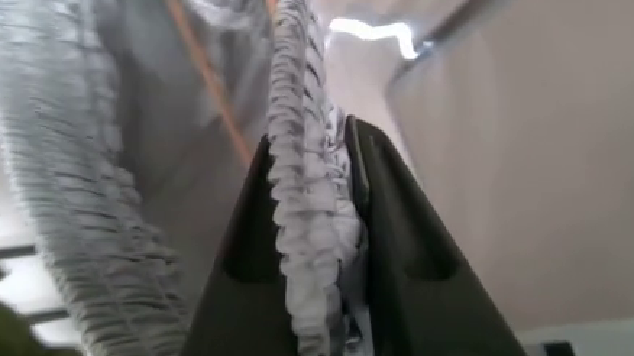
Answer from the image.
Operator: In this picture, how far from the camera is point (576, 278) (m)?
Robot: 1.129 metres
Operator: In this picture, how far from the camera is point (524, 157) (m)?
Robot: 1.213 metres
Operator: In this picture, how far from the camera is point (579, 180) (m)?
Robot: 1.104 metres
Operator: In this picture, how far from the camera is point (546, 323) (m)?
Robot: 1.204 metres
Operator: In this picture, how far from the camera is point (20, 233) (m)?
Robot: 0.970 metres
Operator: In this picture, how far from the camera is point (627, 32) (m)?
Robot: 0.990 metres
